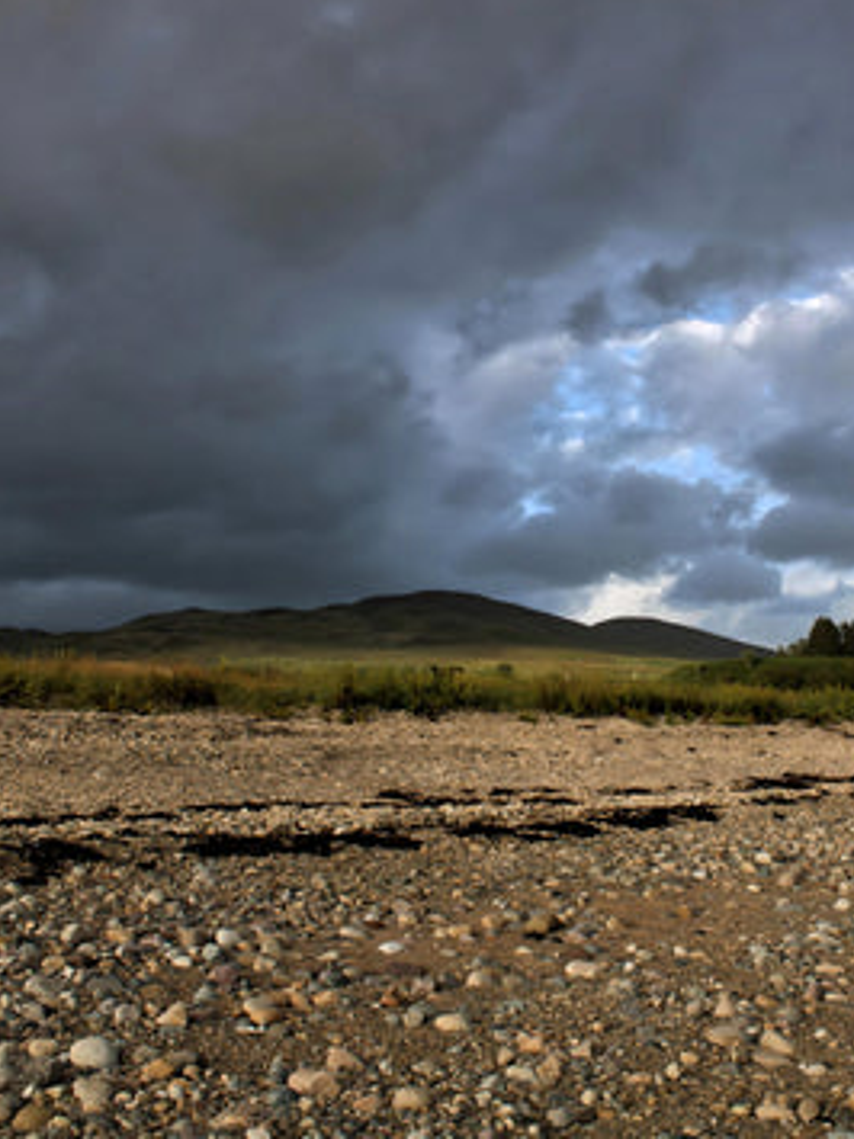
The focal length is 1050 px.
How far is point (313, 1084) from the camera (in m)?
4.430
